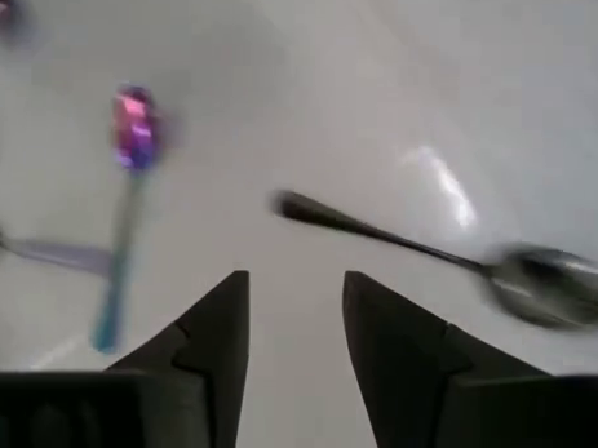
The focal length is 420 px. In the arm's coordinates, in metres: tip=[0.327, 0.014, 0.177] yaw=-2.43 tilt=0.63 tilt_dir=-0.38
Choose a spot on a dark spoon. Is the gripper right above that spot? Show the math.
Dark spoon: at (537, 285)
Spot straight below the gripper: (363, 296)
Error right in the picture ≈ 0.095 m
Error up in the picture ≈ 0.006 m
Picture right, in the arm's axes = (cos(yaw), sin(yaw)) = (cos(-2.43), sin(-2.43)) = (-0.757, -0.653)
Picture up, in the arm's axes = (-sin(yaw), cos(yaw)) = (0.653, -0.757)
Move = error right · picture right + error up · picture up = 0.095 · (-0.757, -0.653) + 0.006 · (0.653, -0.757) = (-0.068, -0.067) m
New position = tip + move = (0.327, 0.014) + (-0.068, -0.067) = (0.259, -0.053) m
Distance to move = √((-0.068)² + (-0.067)²) = 0.095 m
Lined up (within 0.02 m)? 0.095 ≥ 0.02, so no
